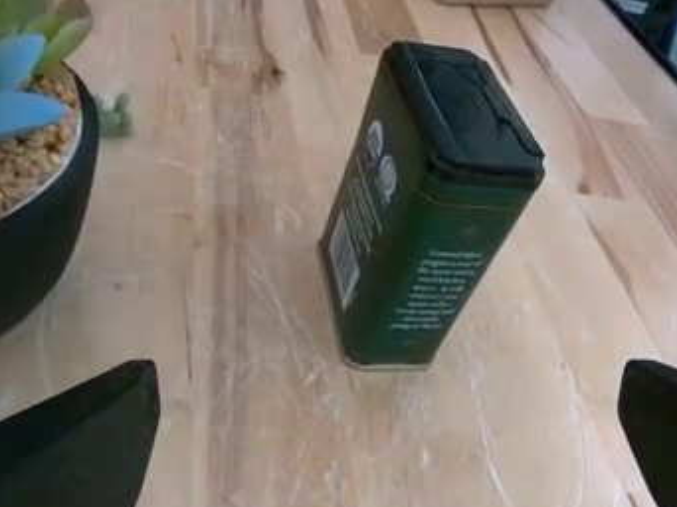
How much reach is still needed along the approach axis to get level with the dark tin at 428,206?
Ignoring sideways offset, the dark tin at 428,206 is ahead of the fingertips along the approach axis by 0.063 metres.
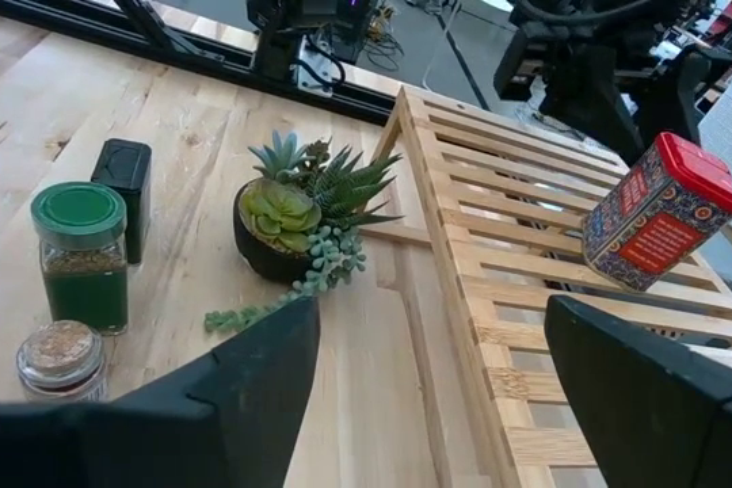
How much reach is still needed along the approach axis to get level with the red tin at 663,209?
Ignoring sideways offset, the red tin at 663,209 is ahead of the fingertips along the approach axis by 0.136 metres.
